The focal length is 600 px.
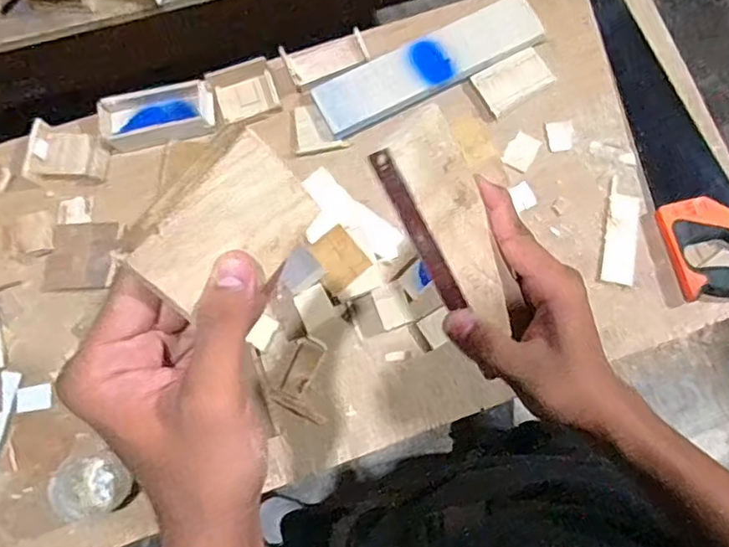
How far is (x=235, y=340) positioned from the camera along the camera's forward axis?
10.09 inches

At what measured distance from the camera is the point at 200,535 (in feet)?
0.853

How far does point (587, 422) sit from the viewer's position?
342 millimetres

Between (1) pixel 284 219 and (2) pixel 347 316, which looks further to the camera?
(2) pixel 347 316

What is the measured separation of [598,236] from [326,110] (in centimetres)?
37.9

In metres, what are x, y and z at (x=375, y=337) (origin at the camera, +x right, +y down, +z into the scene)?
(0.016, 0.076, 0.734)

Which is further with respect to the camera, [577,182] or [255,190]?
[577,182]

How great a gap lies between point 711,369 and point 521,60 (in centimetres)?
101.6

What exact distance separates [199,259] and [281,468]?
50.7 centimetres

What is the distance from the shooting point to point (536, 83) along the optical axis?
2.514 ft

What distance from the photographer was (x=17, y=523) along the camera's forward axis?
0.734 meters

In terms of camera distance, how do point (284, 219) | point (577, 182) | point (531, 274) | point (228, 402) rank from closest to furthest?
point (228, 402)
point (284, 219)
point (531, 274)
point (577, 182)

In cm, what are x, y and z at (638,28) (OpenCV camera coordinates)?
(37.6, -33.6, 77.5)

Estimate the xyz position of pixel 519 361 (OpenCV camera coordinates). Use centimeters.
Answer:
(8.6, 4.8, 32.7)

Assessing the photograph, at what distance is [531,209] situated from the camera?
0.738m

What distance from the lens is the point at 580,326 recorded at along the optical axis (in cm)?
34.9

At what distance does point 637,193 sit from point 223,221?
617 millimetres

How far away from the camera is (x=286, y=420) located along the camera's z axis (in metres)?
0.720

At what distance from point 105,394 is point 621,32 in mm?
807

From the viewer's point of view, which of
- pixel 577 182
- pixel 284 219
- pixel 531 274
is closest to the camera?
pixel 284 219

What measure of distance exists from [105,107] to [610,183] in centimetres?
64.4

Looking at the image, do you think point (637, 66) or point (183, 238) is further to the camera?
point (637, 66)

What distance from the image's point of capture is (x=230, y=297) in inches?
10.25
